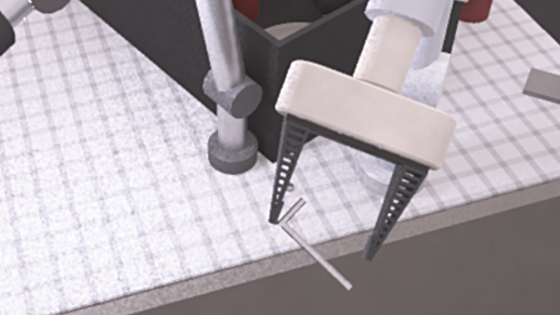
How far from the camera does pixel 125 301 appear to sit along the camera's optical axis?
813 millimetres

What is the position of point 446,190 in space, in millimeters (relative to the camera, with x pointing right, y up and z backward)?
(234, -46, -1179)

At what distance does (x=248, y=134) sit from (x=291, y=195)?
0.11 m

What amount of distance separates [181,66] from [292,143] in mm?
659

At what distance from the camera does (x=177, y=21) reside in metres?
1.22

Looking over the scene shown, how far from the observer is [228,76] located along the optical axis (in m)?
1.05

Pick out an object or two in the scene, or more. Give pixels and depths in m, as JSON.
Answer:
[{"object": "tile", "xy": [545, 85], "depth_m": 1.330}]

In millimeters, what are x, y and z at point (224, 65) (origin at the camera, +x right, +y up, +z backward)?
(-71, 119, -1037)

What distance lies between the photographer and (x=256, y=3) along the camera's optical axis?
4.640 feet

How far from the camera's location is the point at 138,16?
4.299 ft

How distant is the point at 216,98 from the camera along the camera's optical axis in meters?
1.09

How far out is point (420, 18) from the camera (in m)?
0.65

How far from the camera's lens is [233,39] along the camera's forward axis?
3.316 feet
